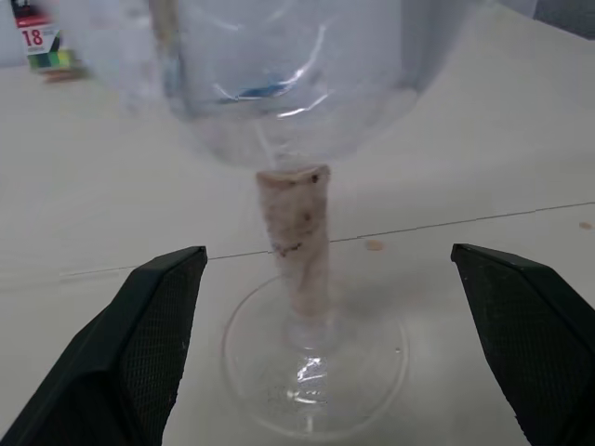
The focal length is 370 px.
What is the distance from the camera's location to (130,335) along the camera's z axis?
0.197 feet

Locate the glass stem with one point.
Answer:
(295,233)

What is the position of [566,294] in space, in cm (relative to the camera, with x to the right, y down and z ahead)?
(5.1, 1.3, 6.8)

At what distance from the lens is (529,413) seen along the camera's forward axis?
7.0cm

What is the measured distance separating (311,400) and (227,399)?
0.03 m

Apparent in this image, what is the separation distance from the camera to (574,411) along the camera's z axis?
0.06m

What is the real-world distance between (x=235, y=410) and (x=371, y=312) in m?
0.07

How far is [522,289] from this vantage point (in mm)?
72

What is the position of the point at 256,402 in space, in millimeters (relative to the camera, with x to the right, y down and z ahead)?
(-14, 68, 140)

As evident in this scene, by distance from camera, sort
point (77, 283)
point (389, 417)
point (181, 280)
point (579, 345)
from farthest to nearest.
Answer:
point (77, 283)
point (389, 417)
point (181, 280)
point (579, 345)

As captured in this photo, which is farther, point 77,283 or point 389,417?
point 77,283

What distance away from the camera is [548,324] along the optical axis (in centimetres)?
6.5

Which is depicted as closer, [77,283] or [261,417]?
[261,417]

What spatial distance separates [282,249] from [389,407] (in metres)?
0.08

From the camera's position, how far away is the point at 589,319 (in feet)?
0.20

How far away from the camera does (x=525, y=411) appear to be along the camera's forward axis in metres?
0.07

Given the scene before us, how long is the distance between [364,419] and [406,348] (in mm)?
34

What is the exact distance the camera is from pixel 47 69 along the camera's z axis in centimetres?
42.3
